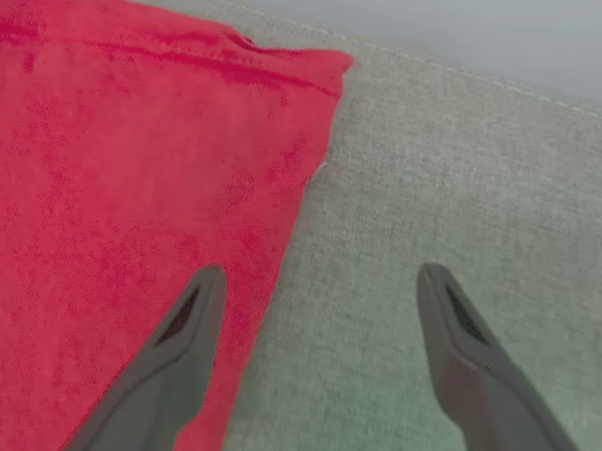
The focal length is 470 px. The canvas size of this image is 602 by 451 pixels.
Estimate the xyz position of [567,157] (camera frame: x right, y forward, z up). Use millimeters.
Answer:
(108, 189, 28)

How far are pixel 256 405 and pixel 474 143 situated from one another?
0.417 feet

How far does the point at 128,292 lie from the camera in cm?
16.5

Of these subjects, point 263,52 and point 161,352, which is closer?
point 161,352

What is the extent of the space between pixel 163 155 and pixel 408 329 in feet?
0.36

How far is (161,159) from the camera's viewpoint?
18.2 cm

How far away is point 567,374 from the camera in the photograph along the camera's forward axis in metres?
0.17

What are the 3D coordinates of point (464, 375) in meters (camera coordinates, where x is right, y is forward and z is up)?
(0.028, 0.083, -0.026)

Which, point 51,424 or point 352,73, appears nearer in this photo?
point 51,424

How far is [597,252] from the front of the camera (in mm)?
179

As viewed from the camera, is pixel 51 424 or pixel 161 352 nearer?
pixel 161 352

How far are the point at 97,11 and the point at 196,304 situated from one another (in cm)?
16.4

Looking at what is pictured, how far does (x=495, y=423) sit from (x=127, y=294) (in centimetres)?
12.8

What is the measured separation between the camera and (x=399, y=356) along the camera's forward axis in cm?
16.4

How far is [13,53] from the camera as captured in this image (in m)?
0.19

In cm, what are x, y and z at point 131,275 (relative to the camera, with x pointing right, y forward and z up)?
(-5.9, 16.8, -1.7)

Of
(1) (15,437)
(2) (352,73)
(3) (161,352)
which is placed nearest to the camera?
(3) (161,352)

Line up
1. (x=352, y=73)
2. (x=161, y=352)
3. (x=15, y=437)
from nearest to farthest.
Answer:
(x=161, y=352), (x=15, y=437), (x=352, y=73)

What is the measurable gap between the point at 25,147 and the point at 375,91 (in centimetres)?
13.8

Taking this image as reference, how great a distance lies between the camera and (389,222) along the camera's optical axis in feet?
0.57

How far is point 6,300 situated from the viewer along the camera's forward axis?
161 millimetres

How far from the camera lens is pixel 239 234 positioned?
17.3cm

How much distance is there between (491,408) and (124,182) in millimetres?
148
